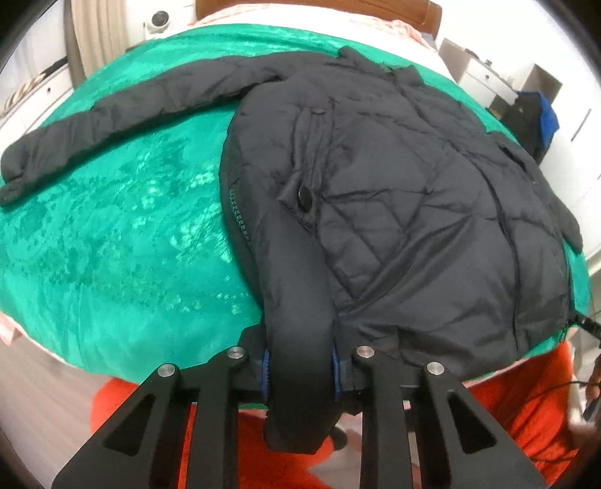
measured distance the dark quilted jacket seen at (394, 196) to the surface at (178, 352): 17.3 centimeters.
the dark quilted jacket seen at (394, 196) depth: 15.0 centimeters.
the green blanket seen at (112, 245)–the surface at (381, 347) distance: 20.0 centimeters.
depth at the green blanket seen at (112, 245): 13.6 centimeters.
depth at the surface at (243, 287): 14.1 centimeters.
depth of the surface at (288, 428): 8.4 centimeters.
